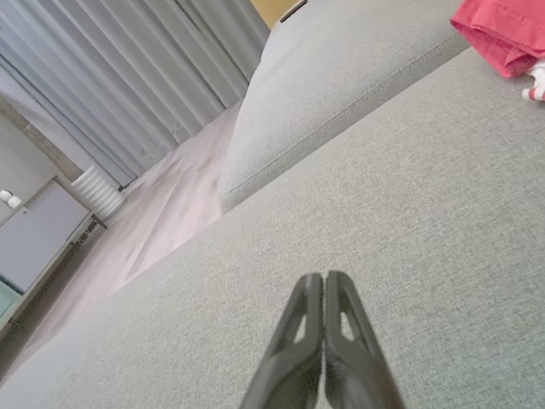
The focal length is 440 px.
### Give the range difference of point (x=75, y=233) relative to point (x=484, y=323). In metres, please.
2.86 metres

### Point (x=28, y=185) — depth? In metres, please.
3.45 metres

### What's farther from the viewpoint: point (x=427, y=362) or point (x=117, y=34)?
point (x=117, y=34)

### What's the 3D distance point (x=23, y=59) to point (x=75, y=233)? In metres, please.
1.84 metres

